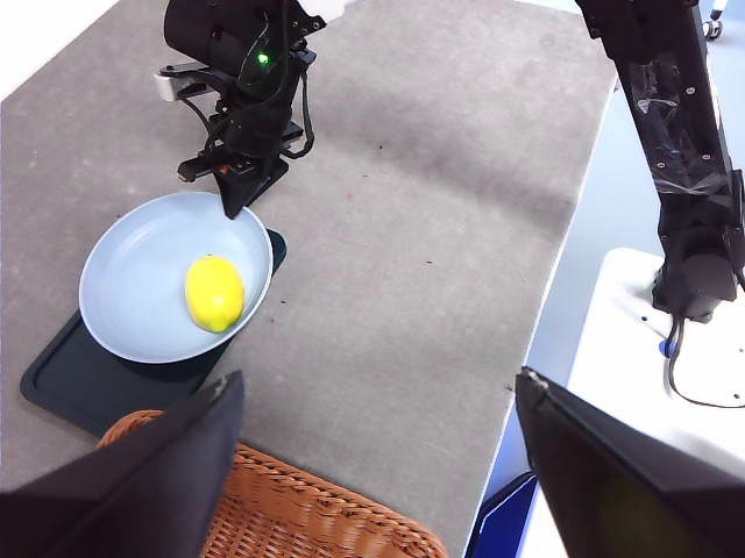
### so is the lemon left of the tool tip or what
Yes or no?
Yes.

